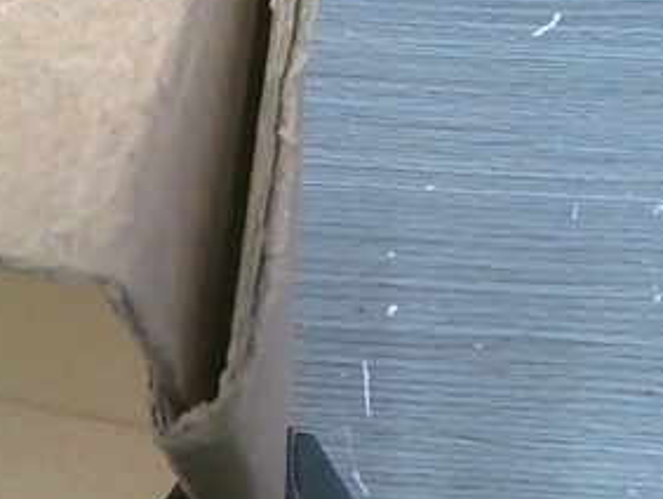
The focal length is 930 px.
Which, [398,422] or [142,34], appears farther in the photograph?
[398,422]

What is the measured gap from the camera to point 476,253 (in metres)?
0.277

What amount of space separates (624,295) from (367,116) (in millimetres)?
95

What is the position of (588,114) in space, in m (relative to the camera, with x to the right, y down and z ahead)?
(0.080, -0.041, 0.298)

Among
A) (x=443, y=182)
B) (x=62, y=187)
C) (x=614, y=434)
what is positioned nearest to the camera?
(x=62, y=187)

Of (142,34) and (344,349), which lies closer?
(142,34)

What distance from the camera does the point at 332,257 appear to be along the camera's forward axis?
0.908 feet

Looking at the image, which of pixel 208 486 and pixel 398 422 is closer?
pixel 208 486

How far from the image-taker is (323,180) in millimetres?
288

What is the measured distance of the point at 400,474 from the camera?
9.78 inches

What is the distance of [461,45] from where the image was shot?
0.309m

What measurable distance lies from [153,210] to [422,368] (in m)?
0.198

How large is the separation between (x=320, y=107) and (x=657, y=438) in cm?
14.1

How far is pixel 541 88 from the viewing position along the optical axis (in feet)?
0.990

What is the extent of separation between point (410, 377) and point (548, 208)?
0.225 ft

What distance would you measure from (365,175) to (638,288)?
8.7 cm

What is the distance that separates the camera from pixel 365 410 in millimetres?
256

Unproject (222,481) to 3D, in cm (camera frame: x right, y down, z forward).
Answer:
(-1.0, 2.1, 8.1)

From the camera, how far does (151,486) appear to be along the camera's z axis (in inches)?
9.27

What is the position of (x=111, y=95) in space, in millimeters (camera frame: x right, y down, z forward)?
(-17, -12, 72)

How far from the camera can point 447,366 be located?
0.859ft

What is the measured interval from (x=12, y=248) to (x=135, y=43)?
0.020 meters

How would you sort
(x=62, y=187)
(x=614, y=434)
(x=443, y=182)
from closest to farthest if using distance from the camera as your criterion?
(x=62, y=187)
(x=614, y=434)
(x=443, y=182)
